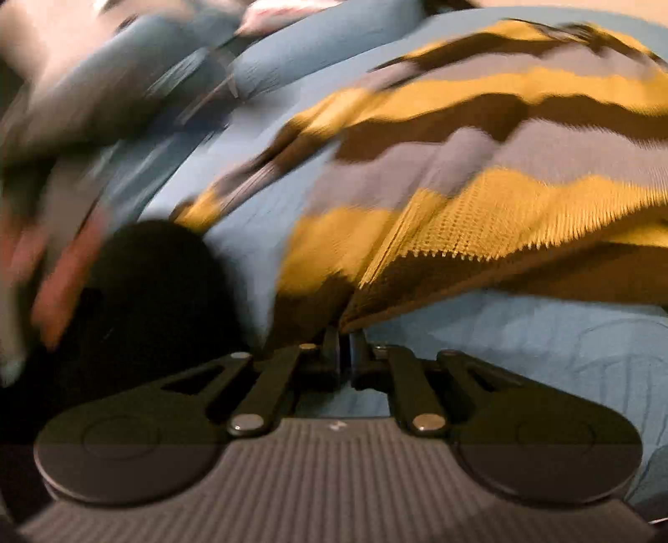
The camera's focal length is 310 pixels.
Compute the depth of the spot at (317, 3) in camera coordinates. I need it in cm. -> That's 83.5 centimetres.
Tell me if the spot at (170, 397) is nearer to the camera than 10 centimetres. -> Yes.
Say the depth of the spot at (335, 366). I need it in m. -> It's about 0.094 metres away.
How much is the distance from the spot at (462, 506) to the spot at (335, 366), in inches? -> I get 2.5 inches.
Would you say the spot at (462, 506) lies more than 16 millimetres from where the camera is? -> Yes.
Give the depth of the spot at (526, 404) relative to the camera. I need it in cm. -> 5.7 centimetres, roughly.
